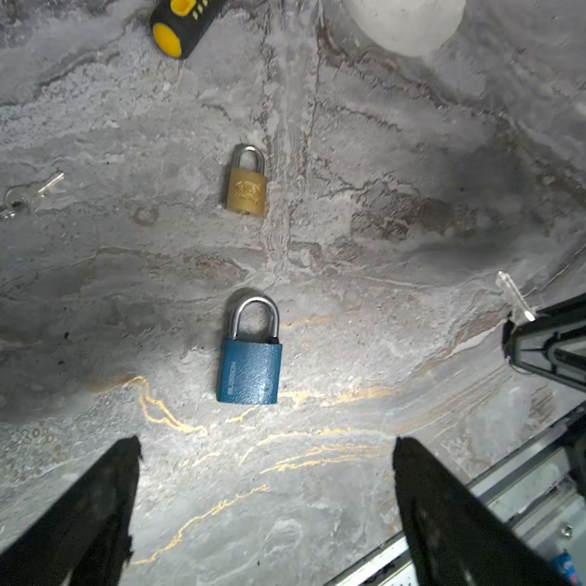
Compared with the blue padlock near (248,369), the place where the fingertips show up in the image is lower.
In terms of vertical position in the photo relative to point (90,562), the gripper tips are further up.
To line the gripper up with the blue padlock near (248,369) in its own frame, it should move 1.0 cm to the left and 4.7 cm down.
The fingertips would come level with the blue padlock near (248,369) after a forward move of 9.0 cm.
